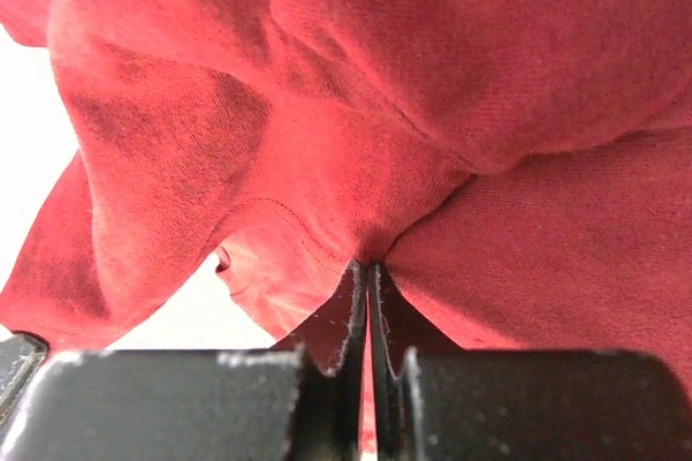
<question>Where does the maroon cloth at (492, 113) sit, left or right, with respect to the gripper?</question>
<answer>right</answer>
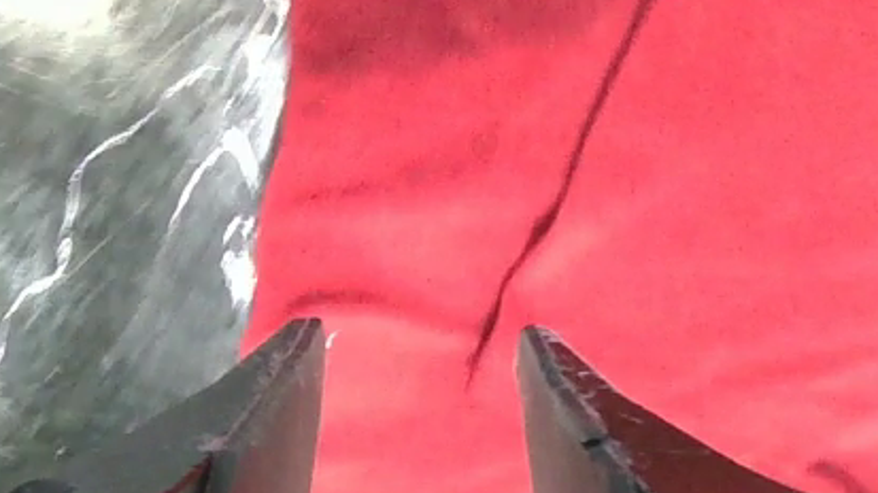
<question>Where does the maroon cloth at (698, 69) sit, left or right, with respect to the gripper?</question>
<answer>right</answer>
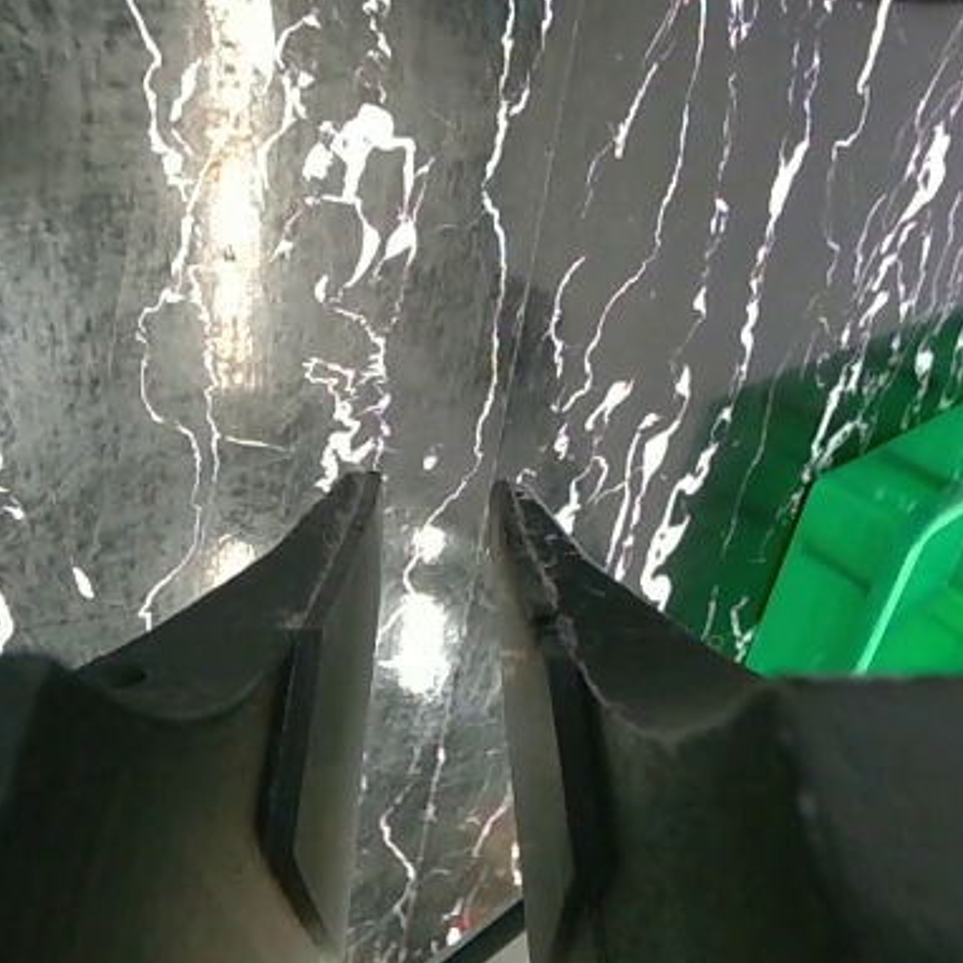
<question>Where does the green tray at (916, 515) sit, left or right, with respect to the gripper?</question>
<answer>right</answer>
